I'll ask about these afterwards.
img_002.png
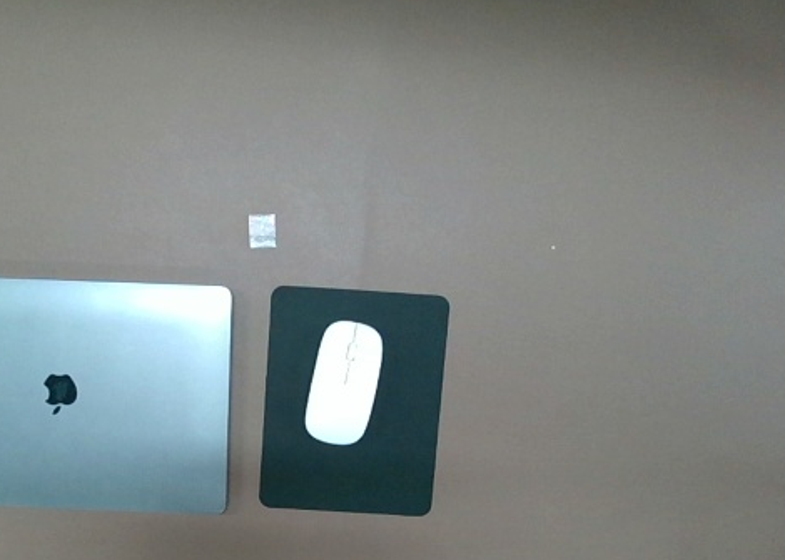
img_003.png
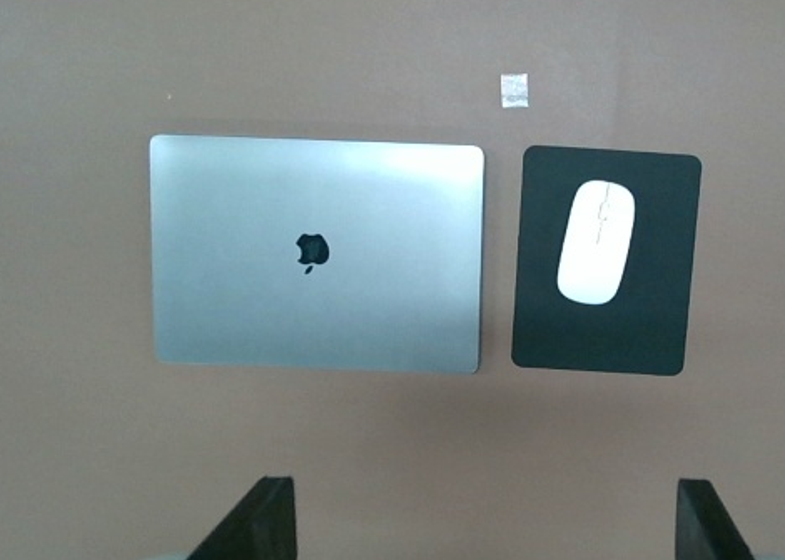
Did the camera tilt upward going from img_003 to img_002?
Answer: yes
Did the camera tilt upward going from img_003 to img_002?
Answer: yes
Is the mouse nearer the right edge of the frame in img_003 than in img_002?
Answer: yes
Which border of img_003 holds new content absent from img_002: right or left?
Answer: left
